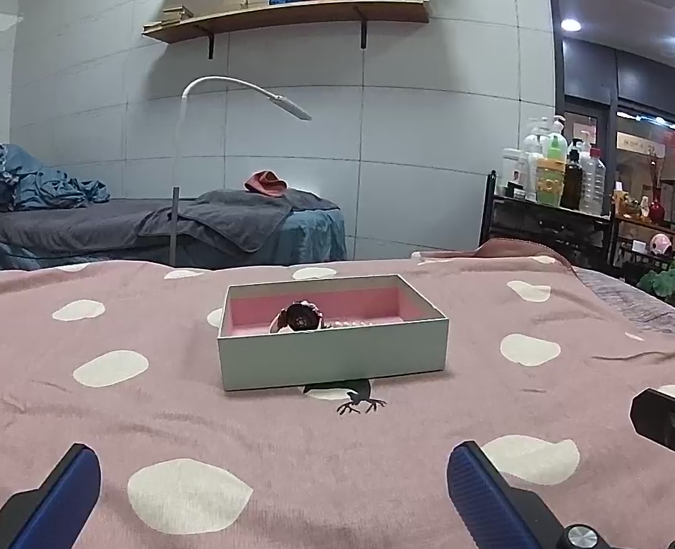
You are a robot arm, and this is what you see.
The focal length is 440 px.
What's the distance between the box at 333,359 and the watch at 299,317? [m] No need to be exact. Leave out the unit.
0.1
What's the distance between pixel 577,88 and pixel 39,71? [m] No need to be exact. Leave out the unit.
4.9
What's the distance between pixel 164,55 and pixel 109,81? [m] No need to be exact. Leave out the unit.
0.4
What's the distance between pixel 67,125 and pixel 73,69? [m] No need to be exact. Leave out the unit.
0.3
